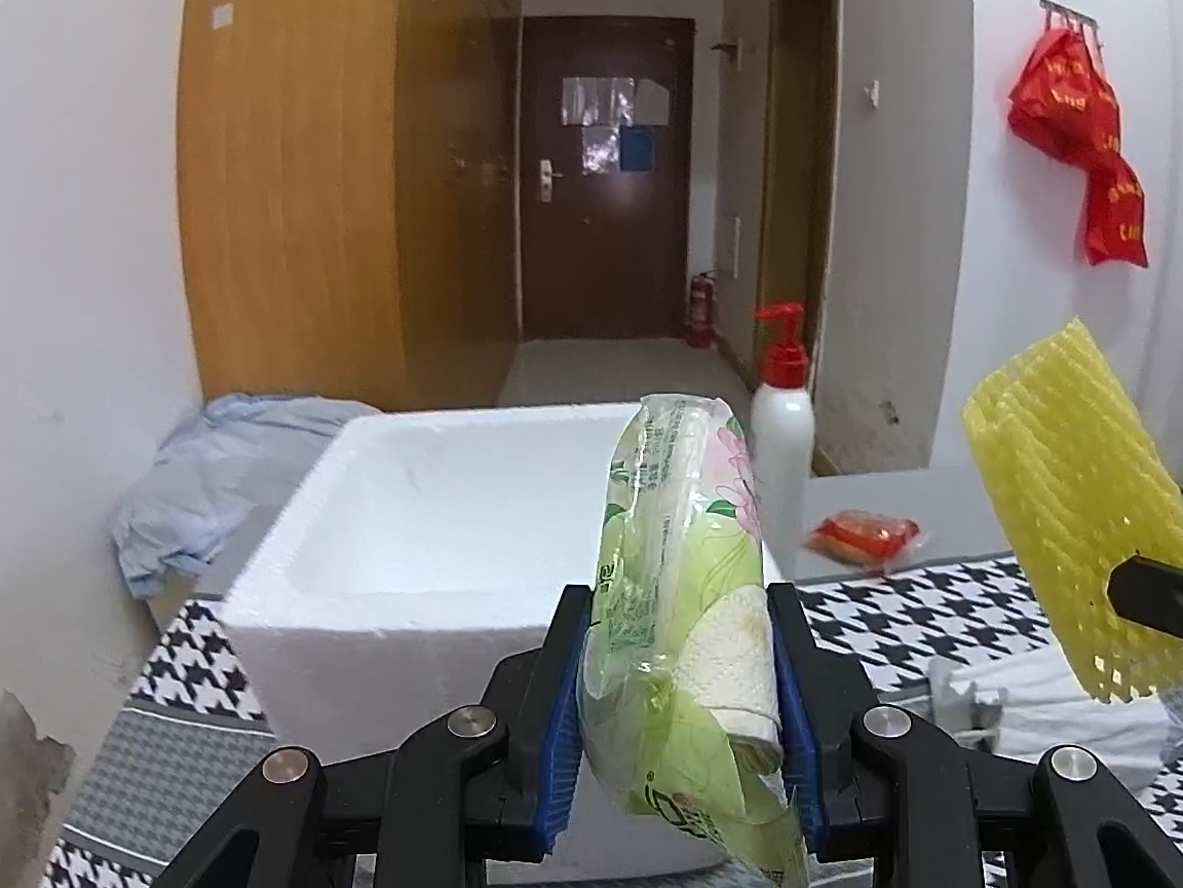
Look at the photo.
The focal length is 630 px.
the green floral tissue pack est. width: 0.03 m.
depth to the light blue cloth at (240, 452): 1.11 m.
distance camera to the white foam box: 0.32 m.
